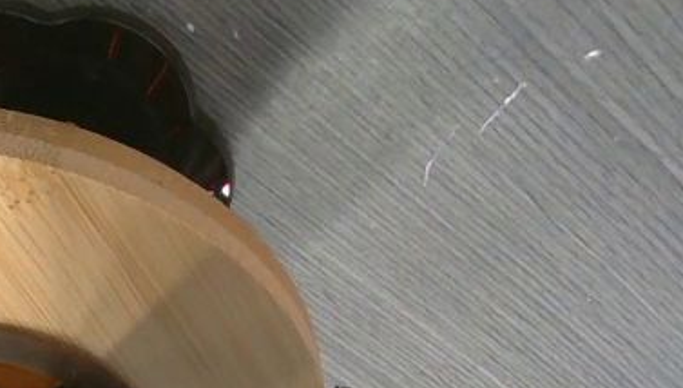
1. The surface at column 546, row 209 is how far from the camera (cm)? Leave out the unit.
24.2
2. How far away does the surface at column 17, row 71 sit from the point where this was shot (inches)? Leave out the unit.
7.4
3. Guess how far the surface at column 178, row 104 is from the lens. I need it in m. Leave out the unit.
0.204
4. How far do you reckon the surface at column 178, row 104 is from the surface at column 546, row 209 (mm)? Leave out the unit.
112
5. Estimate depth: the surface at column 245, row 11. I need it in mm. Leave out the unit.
205
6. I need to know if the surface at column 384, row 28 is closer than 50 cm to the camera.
yes
